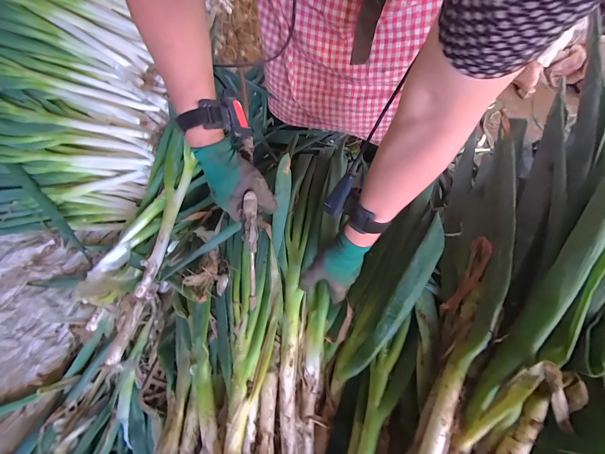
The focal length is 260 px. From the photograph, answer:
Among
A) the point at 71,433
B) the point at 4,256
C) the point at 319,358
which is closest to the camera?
the point at 319,358

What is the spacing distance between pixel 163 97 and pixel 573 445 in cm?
115.2

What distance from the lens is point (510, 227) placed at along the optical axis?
0.41m

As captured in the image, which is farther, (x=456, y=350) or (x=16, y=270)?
(x=16, y=270)

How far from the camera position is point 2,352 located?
2.697 ft

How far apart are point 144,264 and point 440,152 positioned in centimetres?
68.3

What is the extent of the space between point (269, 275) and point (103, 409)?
67.1cm

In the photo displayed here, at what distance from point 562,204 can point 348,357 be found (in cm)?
41.3

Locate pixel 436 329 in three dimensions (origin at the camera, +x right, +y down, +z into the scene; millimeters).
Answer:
(217, 167, 430)

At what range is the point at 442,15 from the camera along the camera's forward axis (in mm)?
195

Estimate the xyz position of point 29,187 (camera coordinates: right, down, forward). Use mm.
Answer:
(-915, -132, 887)

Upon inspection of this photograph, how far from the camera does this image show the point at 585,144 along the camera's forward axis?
0.42 metres

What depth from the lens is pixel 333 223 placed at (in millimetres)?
540

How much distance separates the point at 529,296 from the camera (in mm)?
387

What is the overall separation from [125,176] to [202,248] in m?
0.58

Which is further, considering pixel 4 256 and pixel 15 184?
pixel 4 256

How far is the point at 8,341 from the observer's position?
0.83 m

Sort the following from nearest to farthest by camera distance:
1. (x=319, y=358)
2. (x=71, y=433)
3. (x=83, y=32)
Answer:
(x=319, y=358) → (x=71, y=433) → (x=83, y=32)

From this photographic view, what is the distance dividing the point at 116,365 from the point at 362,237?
0.66m

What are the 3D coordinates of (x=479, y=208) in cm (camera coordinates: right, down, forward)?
(33.1, -3.4, 49.5)

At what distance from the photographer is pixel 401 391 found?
0.40m

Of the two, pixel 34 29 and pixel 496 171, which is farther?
pixel 34 29

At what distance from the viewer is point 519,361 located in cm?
34.2
